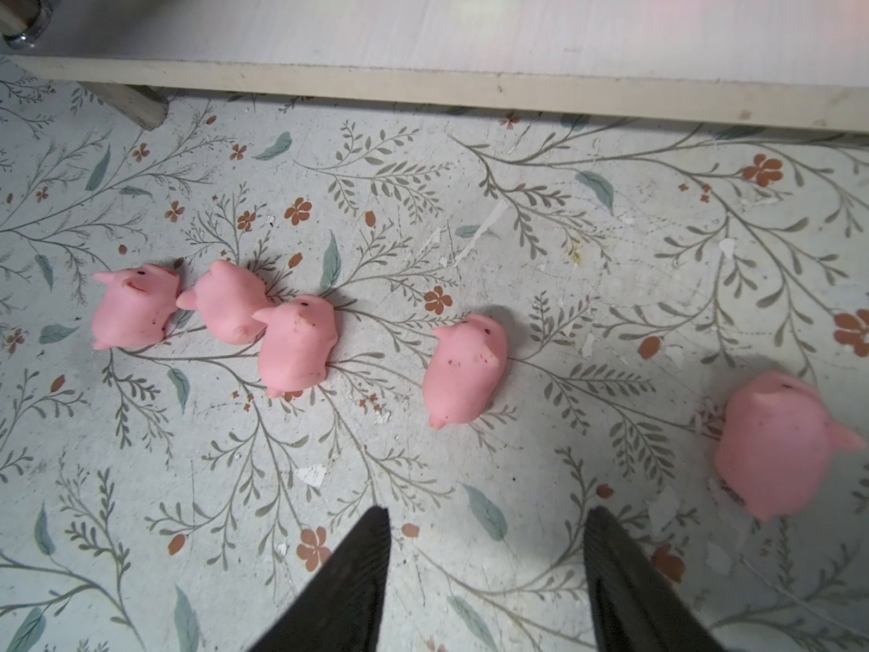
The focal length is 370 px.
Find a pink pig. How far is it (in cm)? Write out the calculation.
Pixel: (780, 440)
Endpoints: (731, 486), (822, 401)
Size in the image = sqrt((822 - 731)^2 + (486 - 401)^2) = 125 px
Actual size ≈ 4.0 cm
Depth = focal length * actual size / size in the image = 370 * 4.0 / 125 = 11.8 cm
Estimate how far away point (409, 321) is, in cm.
18.6
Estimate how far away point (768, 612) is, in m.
0.13
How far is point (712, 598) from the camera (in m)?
0.14
